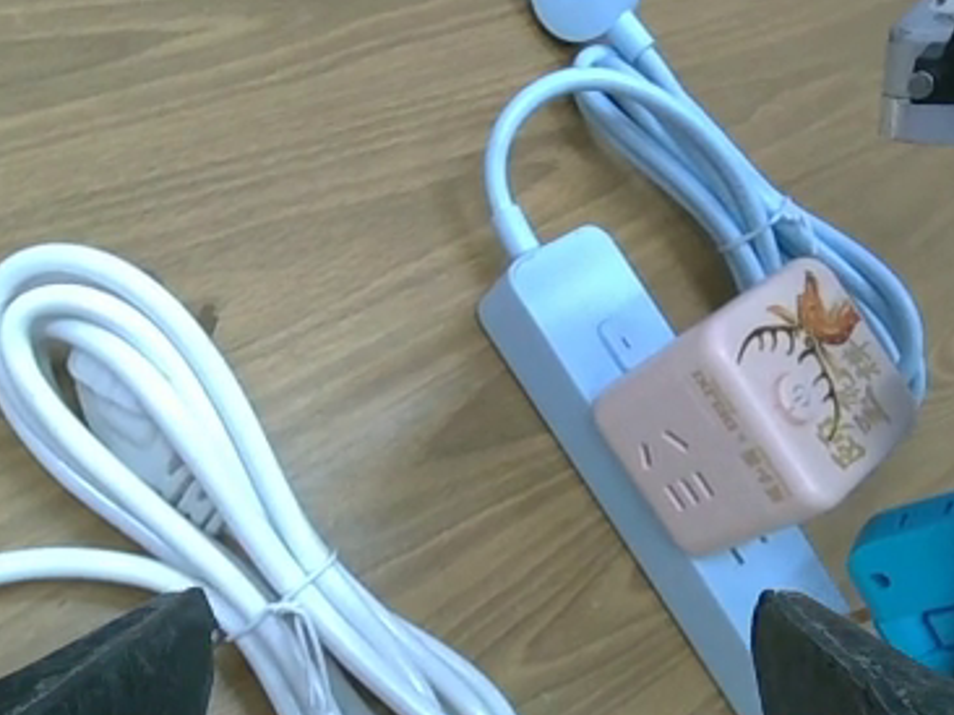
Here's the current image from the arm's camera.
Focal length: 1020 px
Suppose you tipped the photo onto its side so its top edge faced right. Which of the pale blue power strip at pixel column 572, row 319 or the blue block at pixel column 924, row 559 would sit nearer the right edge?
The pale blue power strip.
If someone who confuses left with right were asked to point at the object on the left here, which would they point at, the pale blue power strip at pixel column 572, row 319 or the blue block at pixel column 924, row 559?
The blue block.
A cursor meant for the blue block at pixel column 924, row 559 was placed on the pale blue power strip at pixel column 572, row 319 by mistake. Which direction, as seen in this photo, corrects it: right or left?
Right.
